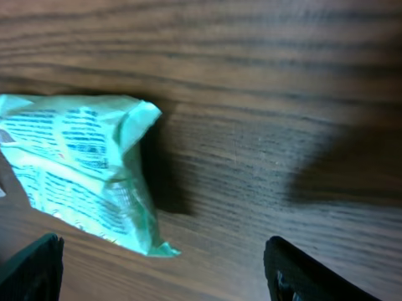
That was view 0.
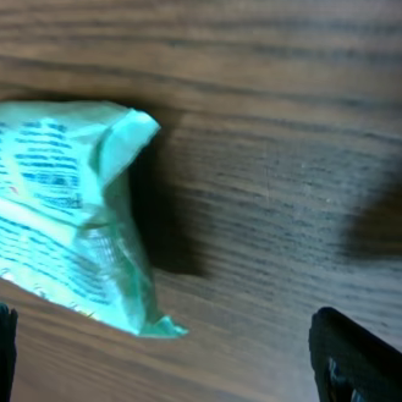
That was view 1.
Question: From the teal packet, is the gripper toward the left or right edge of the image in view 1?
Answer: Right

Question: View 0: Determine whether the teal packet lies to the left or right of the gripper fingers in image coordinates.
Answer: Left

